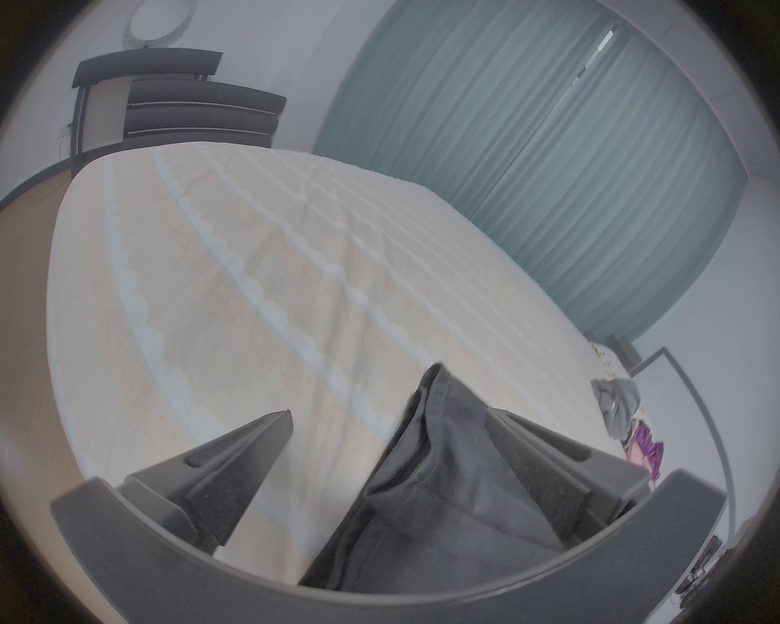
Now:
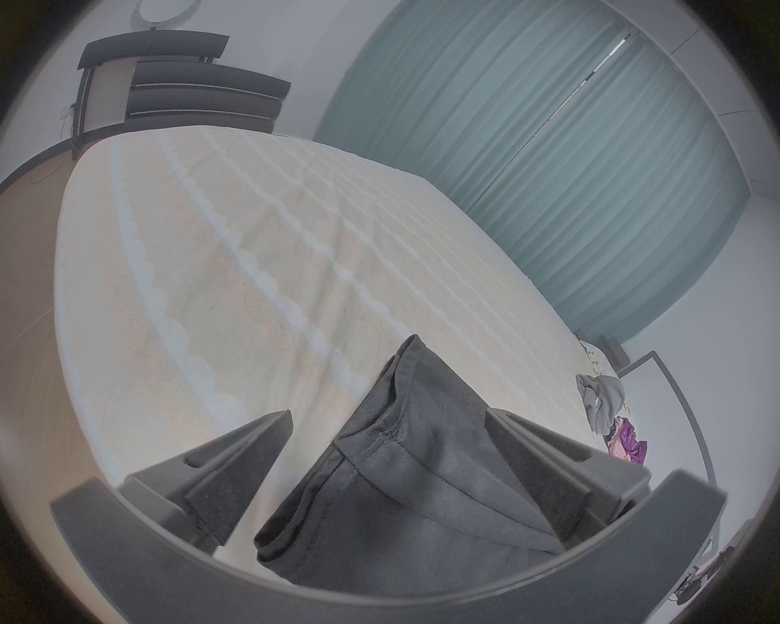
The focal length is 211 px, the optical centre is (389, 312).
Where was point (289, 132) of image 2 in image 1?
[287, 147]
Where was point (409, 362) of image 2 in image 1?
[437, 398]
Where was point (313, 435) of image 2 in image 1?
[340, 488]
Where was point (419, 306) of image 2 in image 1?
[439, 326]
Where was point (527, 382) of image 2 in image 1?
[548, 395]
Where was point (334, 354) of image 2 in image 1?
[355, 392]
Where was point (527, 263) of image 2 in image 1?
[532, 266]
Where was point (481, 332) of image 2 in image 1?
[500, 347]
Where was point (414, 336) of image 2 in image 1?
[440, 365]
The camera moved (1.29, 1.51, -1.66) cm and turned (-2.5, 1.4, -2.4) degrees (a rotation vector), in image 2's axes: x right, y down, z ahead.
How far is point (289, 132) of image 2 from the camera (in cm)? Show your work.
Same point in image 1: (287, 147)
Lens distortion: too large to triangulate
Estimated depth ~ 147.6 cm
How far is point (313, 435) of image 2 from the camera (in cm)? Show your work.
Same point in image 1: (340, 488)
Lens distortion: too large to triangulate
Estimated depth ~ 10.9 cm
